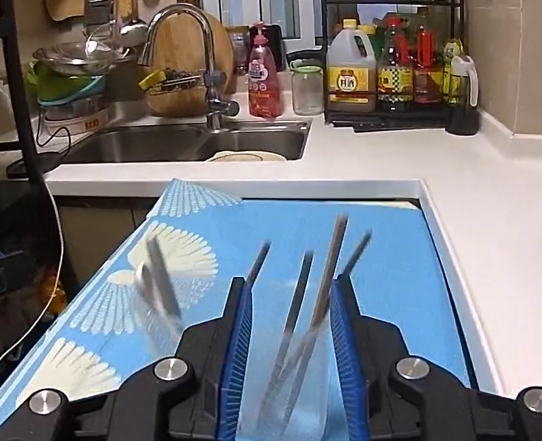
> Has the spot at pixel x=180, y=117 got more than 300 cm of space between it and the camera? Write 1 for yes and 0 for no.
0
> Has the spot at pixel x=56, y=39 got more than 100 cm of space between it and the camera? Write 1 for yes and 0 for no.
1
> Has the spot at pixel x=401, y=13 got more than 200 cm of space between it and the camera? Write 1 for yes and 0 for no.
0
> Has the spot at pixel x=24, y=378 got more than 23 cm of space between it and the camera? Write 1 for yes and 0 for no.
1
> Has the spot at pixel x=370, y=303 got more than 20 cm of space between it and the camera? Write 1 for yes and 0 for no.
1
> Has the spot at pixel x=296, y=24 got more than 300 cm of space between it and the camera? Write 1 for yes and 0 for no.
0
